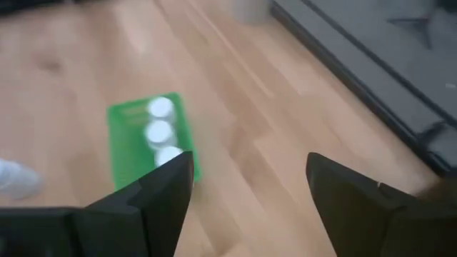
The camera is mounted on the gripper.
Direction to move the gripper sideways, away from the green basket at (132,154): right.
To align with the gripper, the bottle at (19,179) must be shifted in the image frame to the right.
